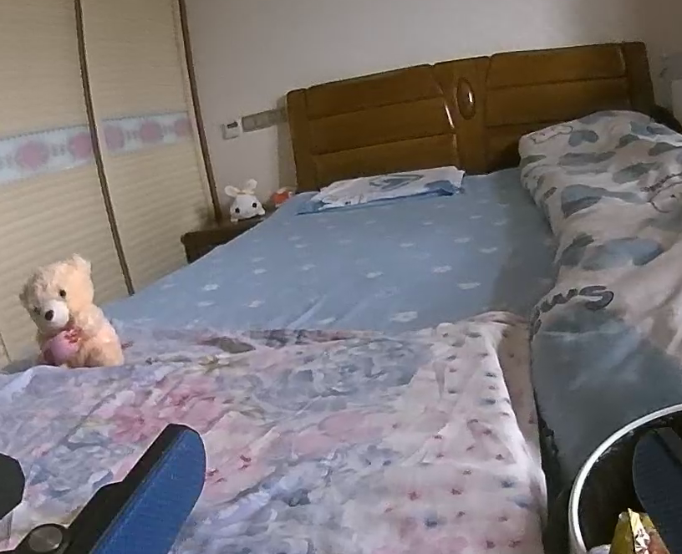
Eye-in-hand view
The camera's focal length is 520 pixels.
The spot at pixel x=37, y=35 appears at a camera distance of 6 feet.
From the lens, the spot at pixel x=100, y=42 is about 7 feet away.
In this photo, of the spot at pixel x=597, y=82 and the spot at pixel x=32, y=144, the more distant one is the spot at pixel x=597, y=82.
